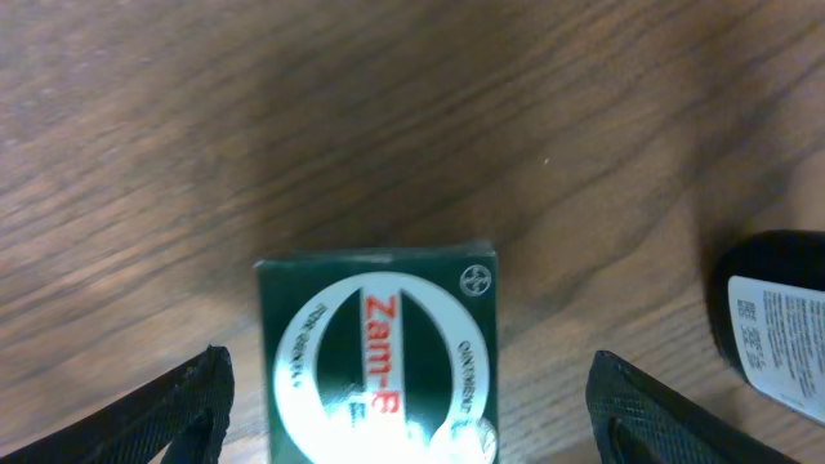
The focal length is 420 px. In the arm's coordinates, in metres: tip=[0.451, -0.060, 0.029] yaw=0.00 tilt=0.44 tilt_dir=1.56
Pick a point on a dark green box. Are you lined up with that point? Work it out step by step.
Dark green box: at (379, 315)
Going straight down, the gripper lands at: (408, 364)
Offset right in the picture ≈ -0.007 m
Offset up in the picture ≈ 0.013 m
Picture right, in the arm's axes = (cos(yaw), sin(yaw)) = (cos(0.00), sin(0.00)) = (1.000, 0.000)
Picture up, in the arm's axes = (-sin(yaw), cos(yaw)) = (0.000, 1.000)
Move = offset right · picture right + offset up · picture up = -0.007 · (1.000, 0.000) + 0.013 · (0.000, 1.000) = (-0.007, 0.013) m
Target = tip + move = (0.451, -0.060) + (-0.007, 0.013) = (0.444, -0.047) m
Length of the move = √((-0.007)² + 0.013²) = 0.015 m
Lined up (within 0.02 m)? 0.015 < 0.02, so yes
